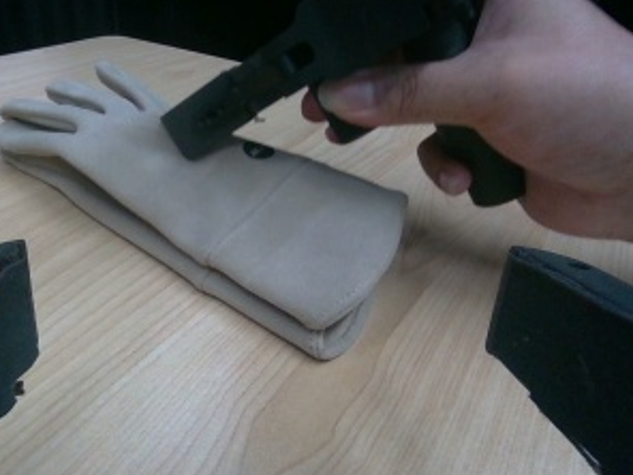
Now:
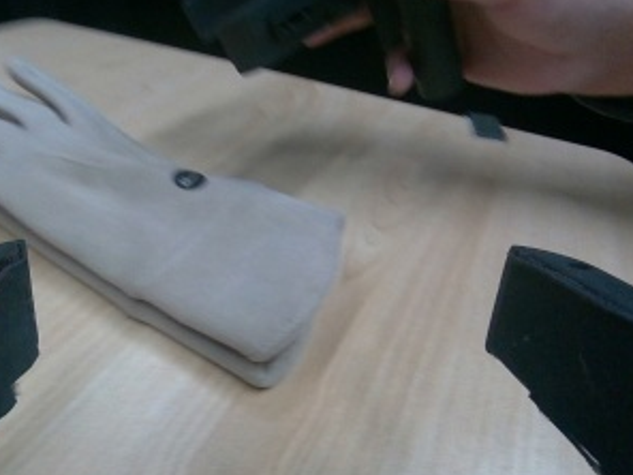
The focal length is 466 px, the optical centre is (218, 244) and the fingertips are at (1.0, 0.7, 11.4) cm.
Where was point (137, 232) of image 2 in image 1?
[208, 201]
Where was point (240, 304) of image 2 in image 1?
[301, 274]
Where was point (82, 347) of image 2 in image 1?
[155, 312]
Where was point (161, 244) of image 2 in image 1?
[229, 214]
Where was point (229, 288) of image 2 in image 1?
[291, 257]
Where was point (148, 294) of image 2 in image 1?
[217, 261]
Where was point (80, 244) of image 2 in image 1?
[157, 212]
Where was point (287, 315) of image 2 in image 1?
[346, 287]
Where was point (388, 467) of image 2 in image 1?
[444, 440]
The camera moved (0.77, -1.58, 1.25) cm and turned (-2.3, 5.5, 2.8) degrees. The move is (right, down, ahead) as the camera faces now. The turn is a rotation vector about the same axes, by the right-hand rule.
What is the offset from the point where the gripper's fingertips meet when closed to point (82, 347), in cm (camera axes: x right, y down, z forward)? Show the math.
Same point in image 1: (155, 312)
Lens distortion: small
Corrected for the turn = (155, 312) rotated by (2.3, -5.5, -2.8) degrees = (112, 298)
Shift in y = 298 - 347 = -49 px
Pixels from centre = 298 - 244 = 54 px
Depth = (focal length * move down - pixels from centre * move ahead) / shift = (466 * (-1.58) - 54 * 1.25) / (-49) = (-736.28 - 67.5) / (-49) = -803.78 / (-49) = 16.4 cm
Right of the camera = (x - centre x) * depth / focal length = (82 - 218) * 16.4 / 466 = -4.8 cm
Down from the camera = (y - centre y) * depth / focal length = (347 - 244) * 16.4 / 466 = 3.6 cm
Offset = (right, down, depth) - fingertips = (-4.8, 3.6, 16.4) - (1.0, 0.7, 11.4) = (-5.8, 2.9, 5.0) cm
Is that point where the fingertips would close? no
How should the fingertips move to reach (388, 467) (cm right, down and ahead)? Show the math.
Same point in image 1: (444, 440)
Lens distortion: small
Corrected for the turn = (444, 440) rotated by (2.3, -5.5, -2.8) degrees = (396, 401)
Shift in y = 401 - 467 = -66 px
Pixels from centre = 401 - 244 = 157 px
Depth = (focal length * move down - pixels from centre * move ahead) / shift = (466 * (-1.58) - 157 * 1.25) / (-66) = (-736.28 - 196.25) / (-66) = -932.53 / (-66) = 14.1 cm
Right of the camera = (x - centre x) * depth / focal length = (388 - 218) * 14.1 / 466 = 5.1 cm
Down from the camera = (y - centre y) * depth / focal length = (467 - 244) * 14.1 / 466 = 6.7 cm
Offset = (right, down, depth) - fingertips = (5.1, 6.7, 14.1) - (1.0, 0.7, 11.4) = (4.1, 6.0, 2.7) cm
Is that point where the fingertips would close? no
